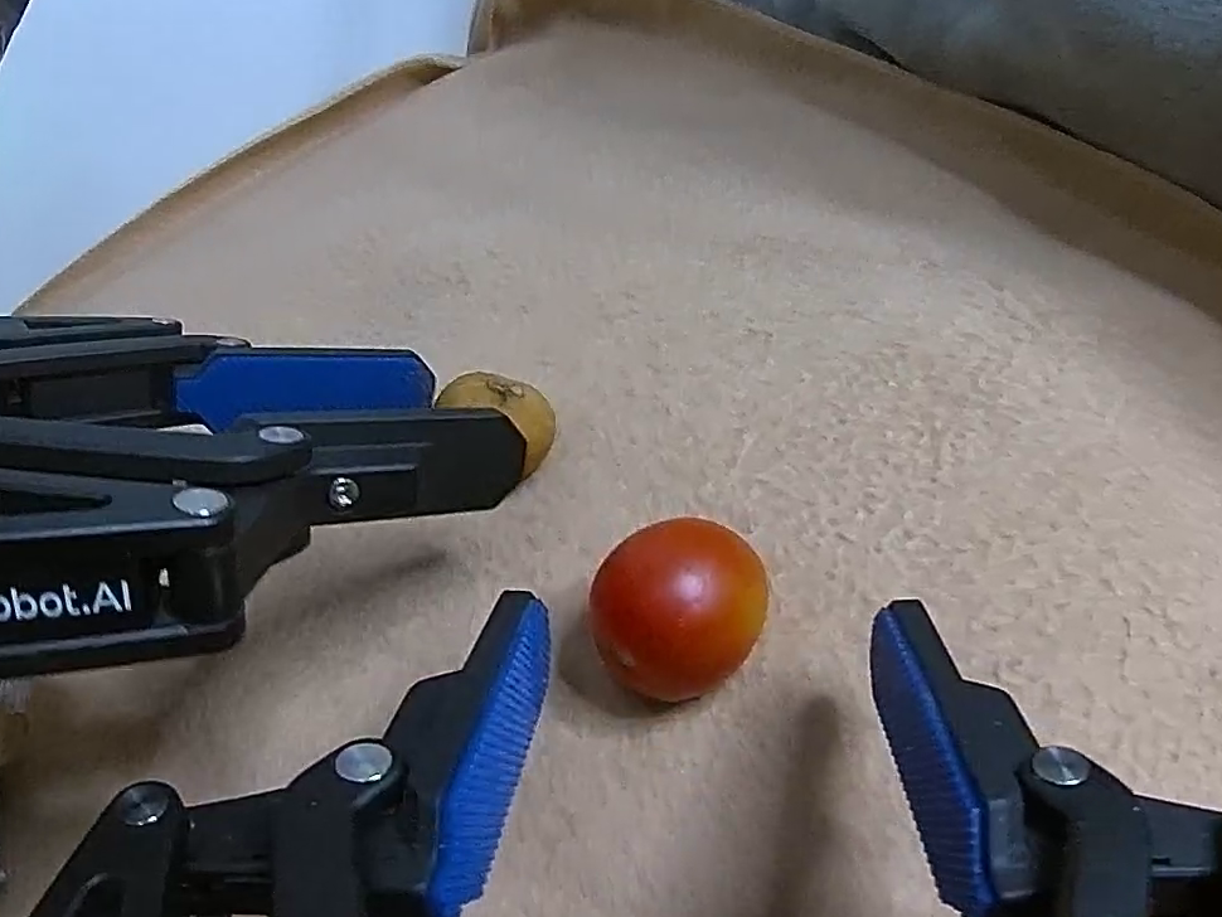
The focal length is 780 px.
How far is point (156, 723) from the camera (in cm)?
13.3
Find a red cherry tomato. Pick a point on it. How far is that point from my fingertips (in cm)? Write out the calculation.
Where the fingertips would meet: at (708, 632), depth ≈ 12.9 cm
Red cherry tomato: at (679, 602), depth ≈ 12.5 cm
Ahead = object depth − fingertip depth = 12.5 − 12.9 = -0.4 cm
Right of the fingertips ≈ -0.5 cm
Down from the fingertips ≈ -0.6 cm
Distance = √(ahead² + right² + down²) = √((-0.4)² + (-0.5)² + (-0.6)²) = 0.9 cm
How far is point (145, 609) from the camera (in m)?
0.07
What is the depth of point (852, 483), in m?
0.16
